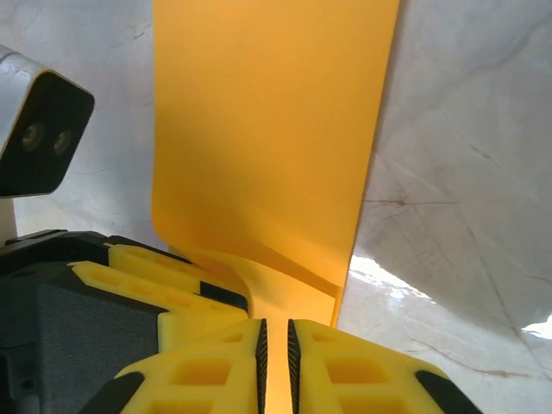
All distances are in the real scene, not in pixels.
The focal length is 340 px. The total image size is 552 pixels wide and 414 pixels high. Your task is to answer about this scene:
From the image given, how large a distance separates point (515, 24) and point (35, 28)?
0.234 m

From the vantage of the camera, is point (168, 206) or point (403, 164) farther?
point (168, 206)

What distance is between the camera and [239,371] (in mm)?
63

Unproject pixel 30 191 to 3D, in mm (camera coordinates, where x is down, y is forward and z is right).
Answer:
(-6, 120, -87)

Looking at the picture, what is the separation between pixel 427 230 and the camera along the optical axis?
9.3 cm

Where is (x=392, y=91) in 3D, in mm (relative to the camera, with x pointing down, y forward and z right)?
(-30, 88, 31)

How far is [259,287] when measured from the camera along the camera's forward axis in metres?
0.140

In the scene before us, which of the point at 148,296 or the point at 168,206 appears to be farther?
the point at 168,206

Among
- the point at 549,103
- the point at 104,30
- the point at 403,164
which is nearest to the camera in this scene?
the point at 549,103

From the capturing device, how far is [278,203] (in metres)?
0.122

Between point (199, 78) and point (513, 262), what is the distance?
0.381ft

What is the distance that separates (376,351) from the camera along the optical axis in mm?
70

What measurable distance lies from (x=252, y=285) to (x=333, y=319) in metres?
0.037

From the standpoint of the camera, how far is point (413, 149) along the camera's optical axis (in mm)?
89

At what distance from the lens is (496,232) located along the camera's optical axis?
0.083m

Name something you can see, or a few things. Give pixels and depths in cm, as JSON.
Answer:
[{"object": "paper", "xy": [267, 130], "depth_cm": 11.6}]

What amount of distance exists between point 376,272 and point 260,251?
1.83 inches

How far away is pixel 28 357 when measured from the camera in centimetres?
9.6
